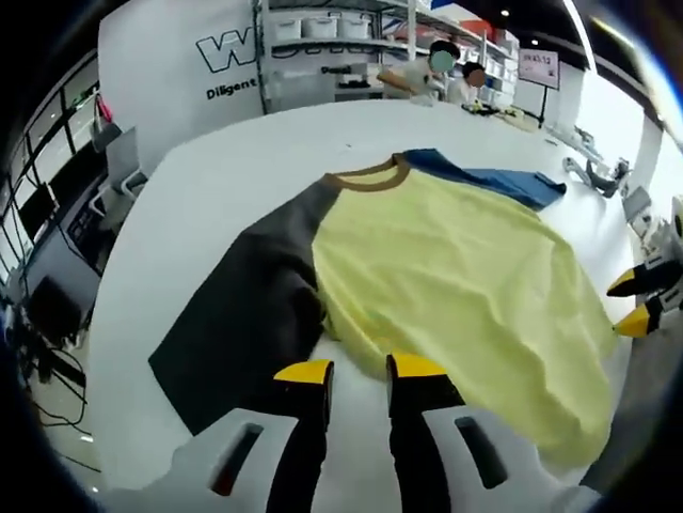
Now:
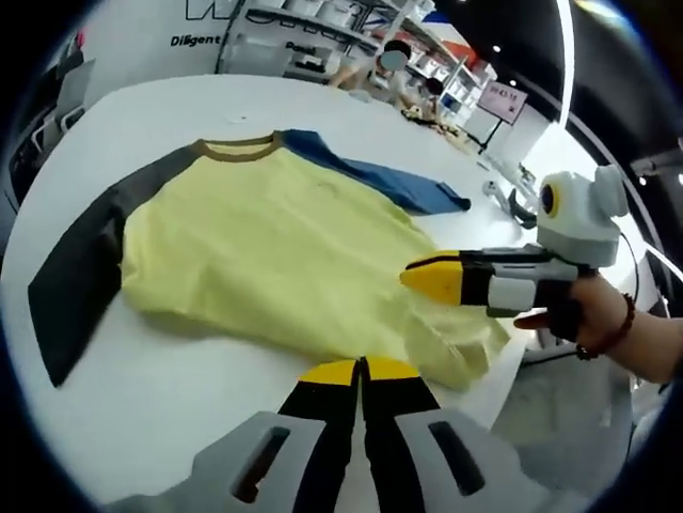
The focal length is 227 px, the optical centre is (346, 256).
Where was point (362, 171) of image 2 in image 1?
[485, 179]
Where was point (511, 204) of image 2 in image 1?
[590, 176]
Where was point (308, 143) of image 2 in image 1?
[432, 161]
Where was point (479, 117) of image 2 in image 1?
[525, 89]
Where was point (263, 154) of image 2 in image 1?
[400, 178]
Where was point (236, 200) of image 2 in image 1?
[407, 227]
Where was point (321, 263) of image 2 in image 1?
[501, 271]
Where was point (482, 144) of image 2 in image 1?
[539, 118]
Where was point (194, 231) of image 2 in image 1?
[386, 264]
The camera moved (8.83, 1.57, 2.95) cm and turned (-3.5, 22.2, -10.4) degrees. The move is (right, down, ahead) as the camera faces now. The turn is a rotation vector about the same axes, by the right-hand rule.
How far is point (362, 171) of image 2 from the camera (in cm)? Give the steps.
Match in image 1: (485, 179)
Lens distortion: too large to triangulate
Estimated depth ≈ 32.5 cm
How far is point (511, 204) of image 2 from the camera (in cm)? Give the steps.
Match in image 1: (590, 176)
Lens distortion: too large to triangulate
Estimated depth ≈ 62.5 cm
